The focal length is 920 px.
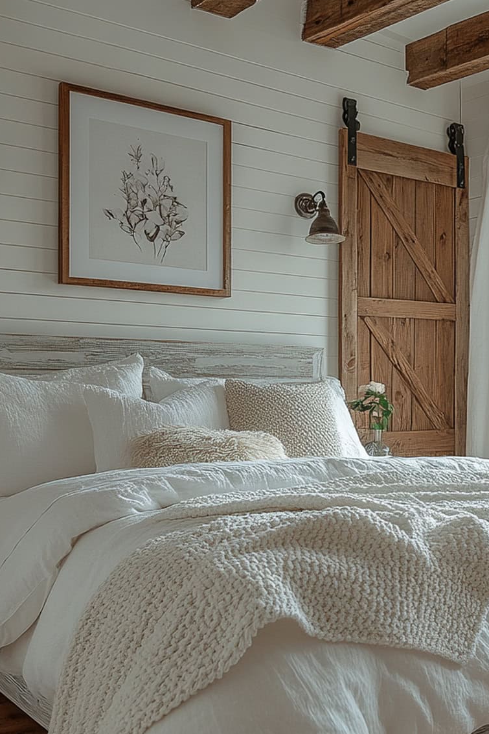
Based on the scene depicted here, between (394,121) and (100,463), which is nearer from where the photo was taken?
(100,463)

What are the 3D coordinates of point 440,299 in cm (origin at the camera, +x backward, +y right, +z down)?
(-486, 104, -36)

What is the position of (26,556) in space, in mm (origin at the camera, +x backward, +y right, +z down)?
(-2154, -511, 444)

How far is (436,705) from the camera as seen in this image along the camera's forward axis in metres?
1.64

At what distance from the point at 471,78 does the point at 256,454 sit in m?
3.06

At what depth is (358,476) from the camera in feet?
8.00

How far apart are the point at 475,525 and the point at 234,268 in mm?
2393

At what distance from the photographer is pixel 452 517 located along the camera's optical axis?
6.70 ft

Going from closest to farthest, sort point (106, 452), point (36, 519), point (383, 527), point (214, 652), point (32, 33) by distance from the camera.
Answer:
point (214, 652), point (383, 527), point (36, 519), point (106, 452), point (32, 33)

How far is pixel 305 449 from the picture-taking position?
10.7 ft

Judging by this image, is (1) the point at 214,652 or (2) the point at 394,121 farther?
(2) the point at 394,121

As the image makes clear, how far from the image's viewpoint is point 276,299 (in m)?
4.24

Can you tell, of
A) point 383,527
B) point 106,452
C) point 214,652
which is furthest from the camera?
point 106,452

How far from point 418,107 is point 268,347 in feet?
5.34

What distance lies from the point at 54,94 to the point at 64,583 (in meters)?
2.23

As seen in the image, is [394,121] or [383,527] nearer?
[383,527]

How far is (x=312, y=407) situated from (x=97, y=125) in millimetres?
1402

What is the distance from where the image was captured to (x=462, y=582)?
1790 millimetres

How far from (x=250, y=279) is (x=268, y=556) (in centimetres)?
262

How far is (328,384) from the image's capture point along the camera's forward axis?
12.5 ft

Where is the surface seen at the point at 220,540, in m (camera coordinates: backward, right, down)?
(-1.71, -0.05, 0.33)

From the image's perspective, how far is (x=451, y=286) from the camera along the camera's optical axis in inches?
193

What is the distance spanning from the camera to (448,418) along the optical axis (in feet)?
16.0
